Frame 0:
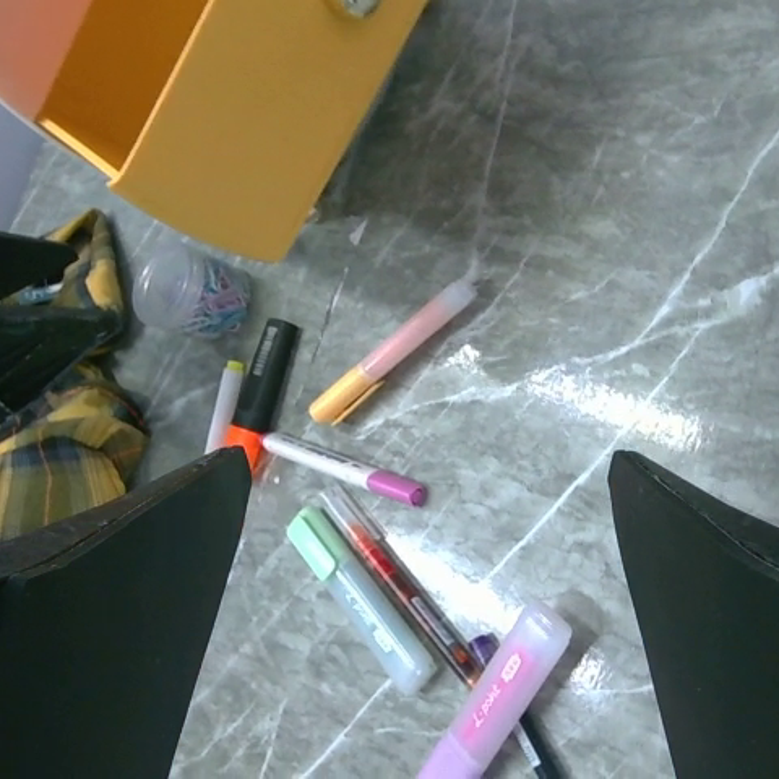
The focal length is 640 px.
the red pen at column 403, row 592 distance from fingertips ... 20 cm
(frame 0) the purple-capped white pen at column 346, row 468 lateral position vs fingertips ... 5 cm left
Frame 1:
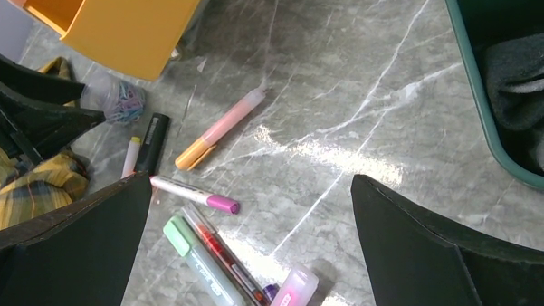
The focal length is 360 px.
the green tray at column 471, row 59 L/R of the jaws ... right
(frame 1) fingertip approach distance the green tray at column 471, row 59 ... 7 cm
